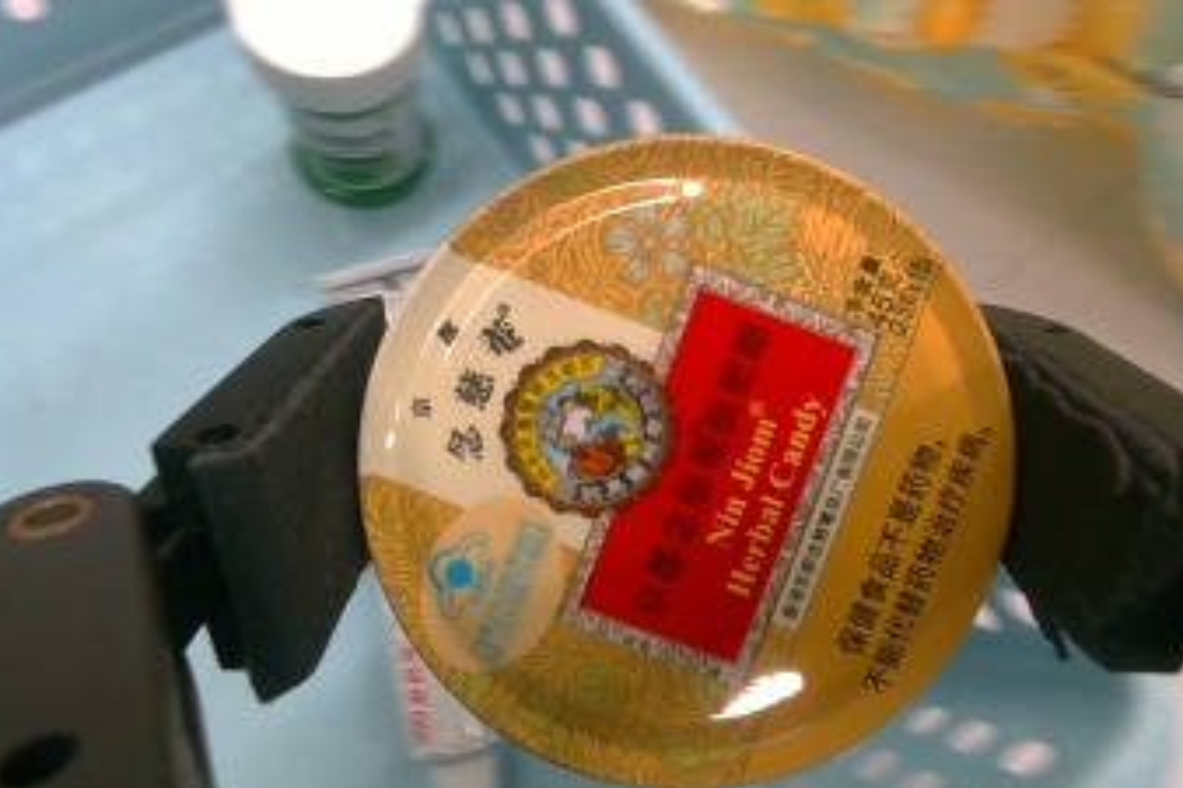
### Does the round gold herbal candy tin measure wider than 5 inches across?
No

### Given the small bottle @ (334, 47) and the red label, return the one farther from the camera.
small bottle

